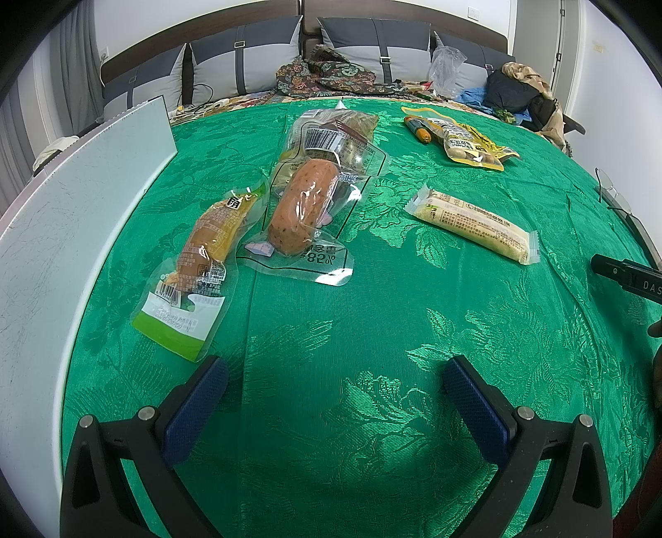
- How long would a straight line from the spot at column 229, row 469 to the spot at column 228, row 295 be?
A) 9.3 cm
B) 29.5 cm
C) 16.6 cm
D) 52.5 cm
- A
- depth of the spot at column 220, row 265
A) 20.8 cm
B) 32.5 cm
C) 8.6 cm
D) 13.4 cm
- D
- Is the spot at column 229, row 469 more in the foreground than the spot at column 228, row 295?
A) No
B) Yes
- B
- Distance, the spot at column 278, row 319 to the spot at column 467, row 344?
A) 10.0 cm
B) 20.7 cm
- A
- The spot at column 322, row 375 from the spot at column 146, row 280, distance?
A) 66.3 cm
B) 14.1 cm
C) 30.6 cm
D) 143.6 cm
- B
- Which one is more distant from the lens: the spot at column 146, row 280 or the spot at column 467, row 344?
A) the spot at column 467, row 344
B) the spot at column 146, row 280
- B
